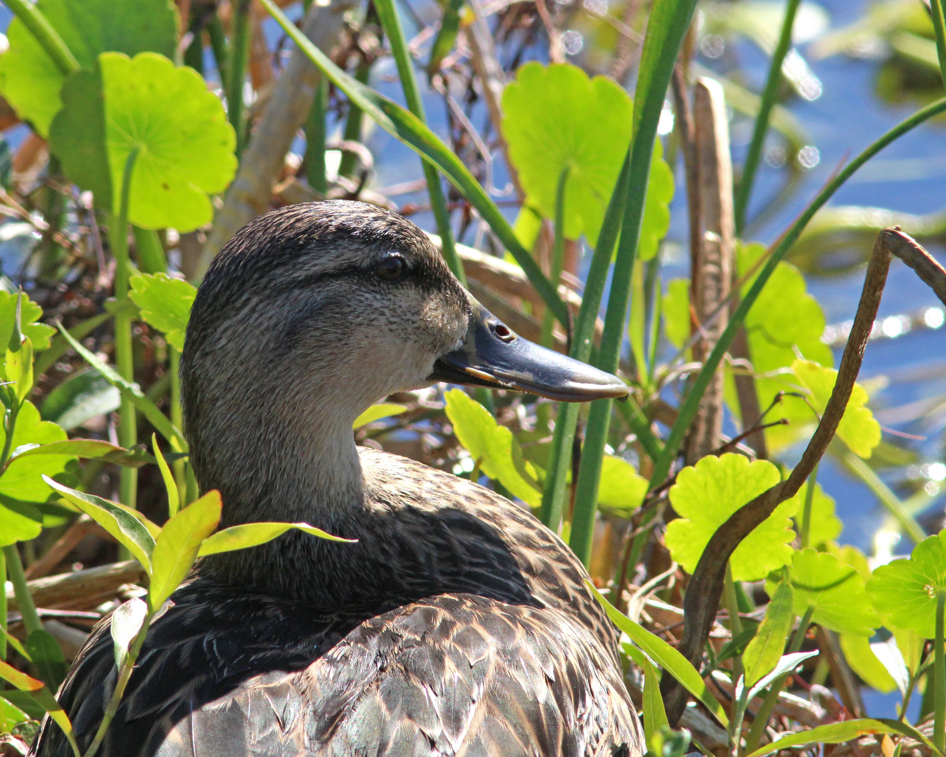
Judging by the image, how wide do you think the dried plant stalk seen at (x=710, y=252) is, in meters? 0.011 meters
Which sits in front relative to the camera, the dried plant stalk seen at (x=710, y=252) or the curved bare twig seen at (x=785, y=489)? the curved bare twig
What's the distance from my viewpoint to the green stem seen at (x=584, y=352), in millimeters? 442 millimeters
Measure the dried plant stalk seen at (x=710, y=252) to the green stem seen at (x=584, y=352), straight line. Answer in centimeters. 11.1 centimeters
